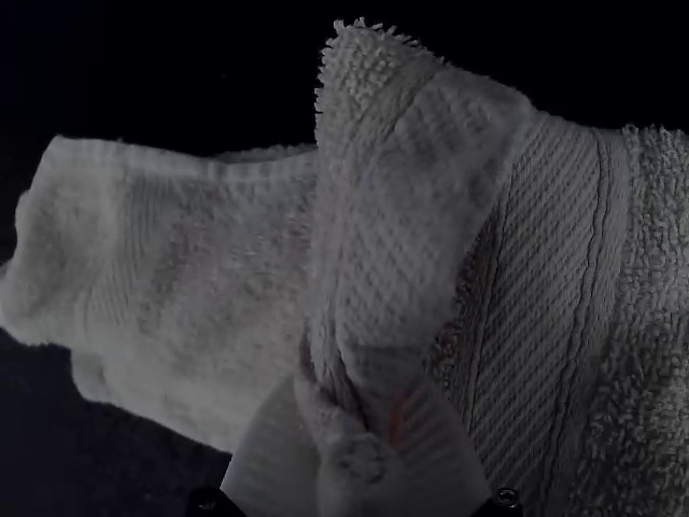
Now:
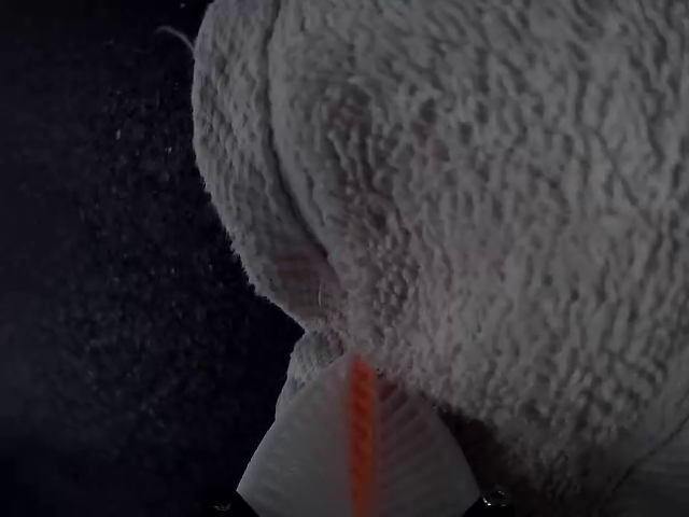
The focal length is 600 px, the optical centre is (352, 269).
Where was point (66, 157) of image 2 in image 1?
out of view
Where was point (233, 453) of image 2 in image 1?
[54, 416]
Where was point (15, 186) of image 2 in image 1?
out of view
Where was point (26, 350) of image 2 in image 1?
out of view
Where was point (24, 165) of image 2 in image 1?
out of view
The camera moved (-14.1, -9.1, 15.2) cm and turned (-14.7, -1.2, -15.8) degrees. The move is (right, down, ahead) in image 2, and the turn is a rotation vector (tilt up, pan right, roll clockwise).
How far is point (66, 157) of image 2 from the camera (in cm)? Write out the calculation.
Same point in image 1: out of view, so can't triangulate
Estimated depth ≈ 19.5 cm
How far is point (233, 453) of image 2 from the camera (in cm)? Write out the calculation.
Same point in image 1: (54, 416)
Lens distortion: too large to triangulate
Estimated depth ≈ 15.3 cm
